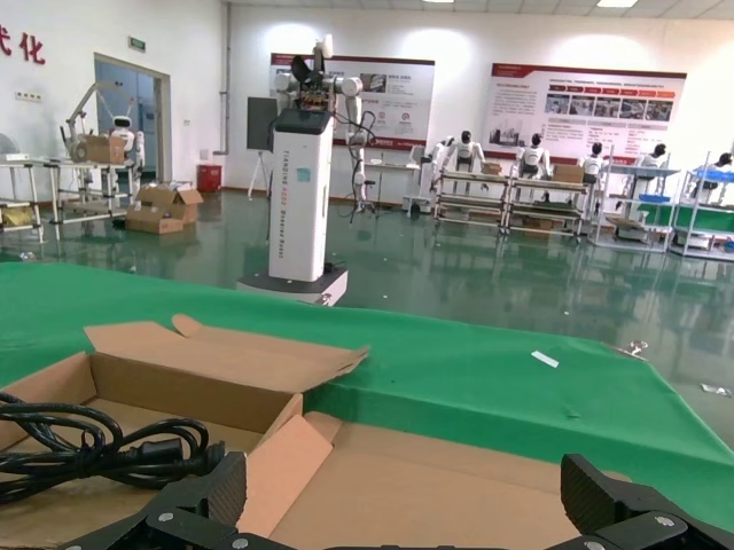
Checking: how far is point (x=185, y=146) from my camera right now? Answer in m. 6.40 meters.
depth of point (x=215, y=18)
Answer in m. 6.47 meters.
What is the distance between the camera and point (x=599, y=53)? Answer in m. 5.80 meters.
Pick the farther one: point (x=390, y=213) or point (x=555, y=298). Point (x=390, y=213).
how about point (x=236, y=47), is it farther than 5 meters from the camera Yes.
Guess how far point (x=326, y=505) is from the lens. Answer in m. 0.35 meters.
